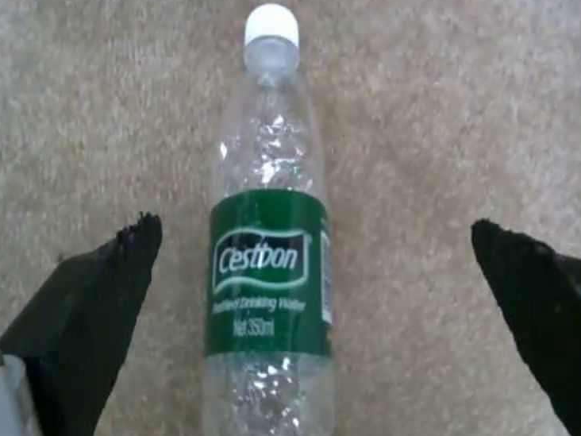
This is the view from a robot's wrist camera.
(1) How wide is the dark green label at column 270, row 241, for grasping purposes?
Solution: 5.6 centimetres.
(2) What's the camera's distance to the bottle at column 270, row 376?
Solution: 16.0 centimetres.
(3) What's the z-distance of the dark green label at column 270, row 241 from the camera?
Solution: 17.2 centimetres.
